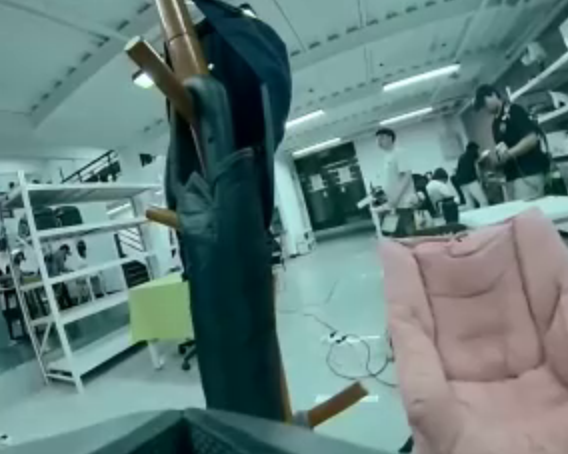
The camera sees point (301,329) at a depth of two hundred fifty-six centimetres.
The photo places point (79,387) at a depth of one hundred eighty-four centimetres.
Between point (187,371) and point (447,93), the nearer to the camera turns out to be point (187,371).
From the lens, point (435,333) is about ninety-four centimetres away.
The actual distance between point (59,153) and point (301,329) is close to three hundred sixty-four centimetres.
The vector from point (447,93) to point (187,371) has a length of five hundred seventy-five centimetres.
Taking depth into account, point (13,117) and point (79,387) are two hundred eighty-four centimetres apart.
